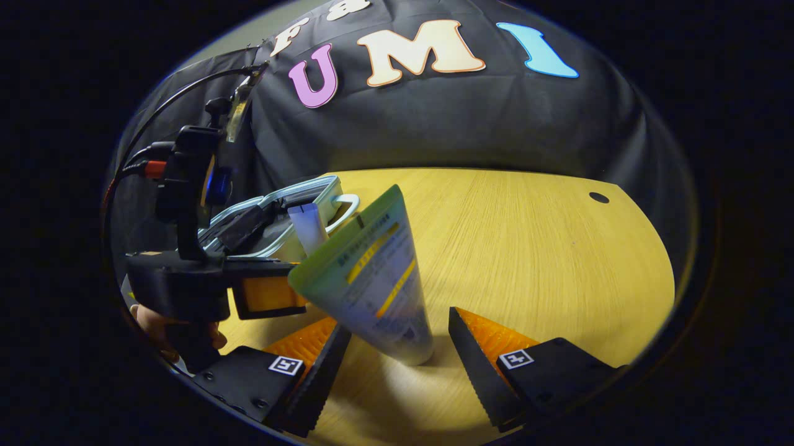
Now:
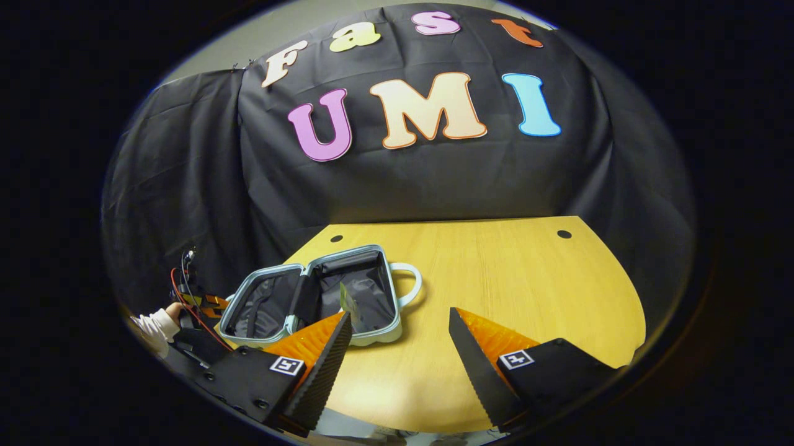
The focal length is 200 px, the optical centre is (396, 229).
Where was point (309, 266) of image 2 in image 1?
[267, 199]
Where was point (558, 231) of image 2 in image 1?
[591, 193]
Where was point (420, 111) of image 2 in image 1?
[406, 51]
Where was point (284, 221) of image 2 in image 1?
[286, 170]
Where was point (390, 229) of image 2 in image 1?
[379, 173]
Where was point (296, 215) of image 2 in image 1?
[295, 164]
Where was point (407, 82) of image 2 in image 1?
[393, 30]
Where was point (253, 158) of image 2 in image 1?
[261, 115]
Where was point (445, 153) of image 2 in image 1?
[436, 87]
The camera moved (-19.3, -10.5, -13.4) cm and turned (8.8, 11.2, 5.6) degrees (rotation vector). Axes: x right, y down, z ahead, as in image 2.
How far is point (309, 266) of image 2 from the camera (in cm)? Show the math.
Same point in image 1: (267, 199)
Lens distortion: too large to triangulate
Depth by eye ≈ 52.6 cm
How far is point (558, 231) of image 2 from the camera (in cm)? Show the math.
Same point in image 1: (591, 193)
Lens distortion: too large to triangulate
Depth by eye ≈ 56.5 cm
